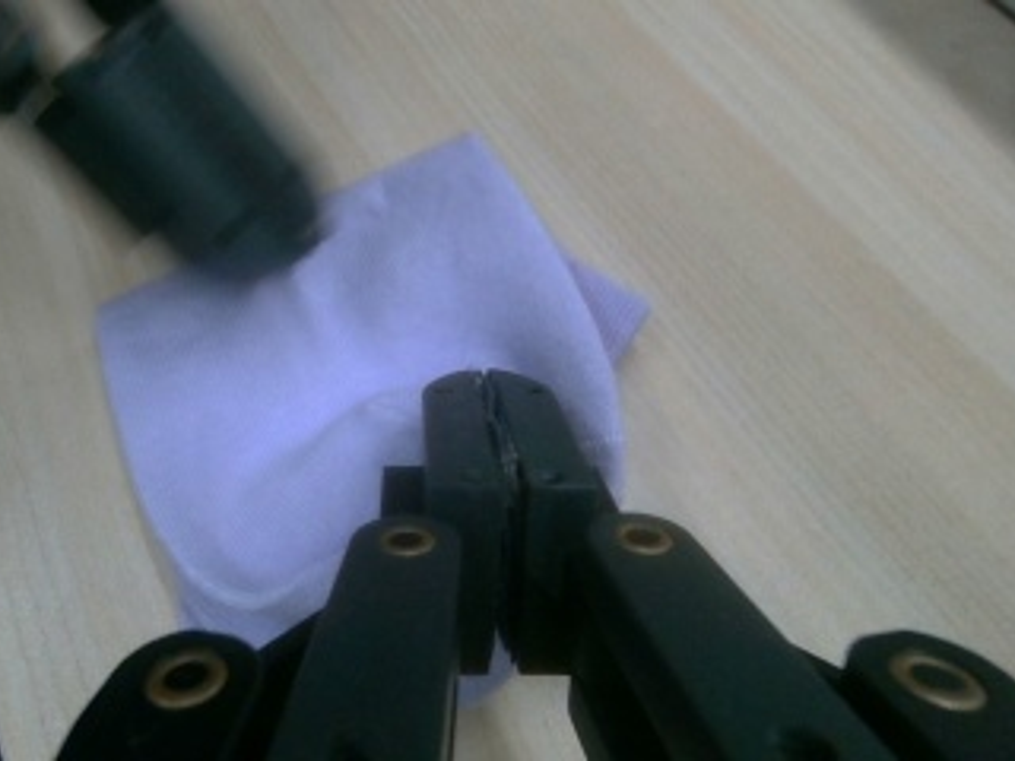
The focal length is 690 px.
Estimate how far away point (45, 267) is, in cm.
15.2
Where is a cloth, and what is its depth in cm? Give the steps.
Pixel: (271, 394)
Endpoints: (136, 485), (612, 283)
Size in the image = √((612 - 136)² + (485 - 283)²) = 517 px
True size ≈ 10.4 cm
Depth = focal length × true size / size in the image = 690 × 10.4 / 517 = 13.9 cm
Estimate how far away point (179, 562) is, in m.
0.13
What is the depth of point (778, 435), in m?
0.13
